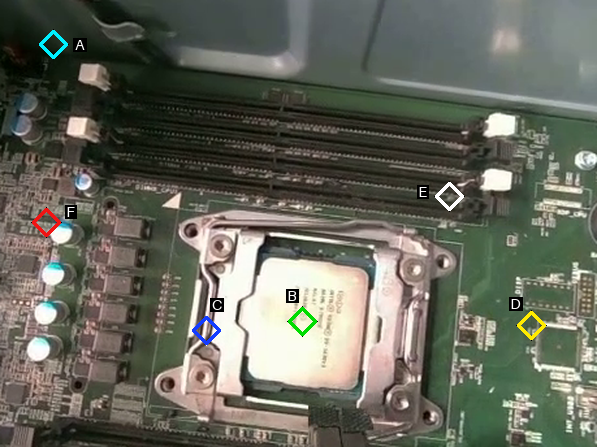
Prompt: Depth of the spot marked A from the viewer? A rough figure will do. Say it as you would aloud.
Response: Twenty centimetres

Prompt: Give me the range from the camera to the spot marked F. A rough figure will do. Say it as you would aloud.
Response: Twenty centimetres

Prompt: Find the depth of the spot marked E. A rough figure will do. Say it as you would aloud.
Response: Nineteen centimetres

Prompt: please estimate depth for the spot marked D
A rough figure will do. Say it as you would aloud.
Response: Nineteen centimetres

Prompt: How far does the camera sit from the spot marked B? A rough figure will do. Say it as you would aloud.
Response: Eighteen centimetres

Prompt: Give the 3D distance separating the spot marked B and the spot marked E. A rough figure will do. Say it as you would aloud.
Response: Seven centimetres

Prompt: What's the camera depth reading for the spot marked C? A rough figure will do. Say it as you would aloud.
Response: Eighteen centimetres

